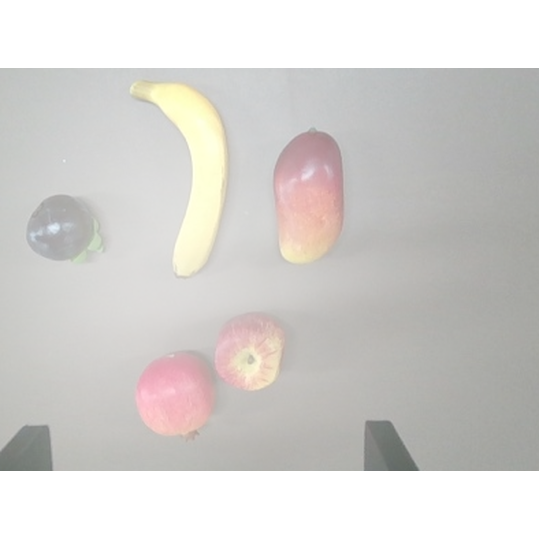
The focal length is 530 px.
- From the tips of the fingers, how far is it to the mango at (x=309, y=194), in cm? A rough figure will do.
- roughly 32 centimetres
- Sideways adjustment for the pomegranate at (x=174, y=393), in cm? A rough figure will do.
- Probably 6 centimetres to the left.
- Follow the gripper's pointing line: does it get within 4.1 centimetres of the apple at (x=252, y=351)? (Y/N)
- N.
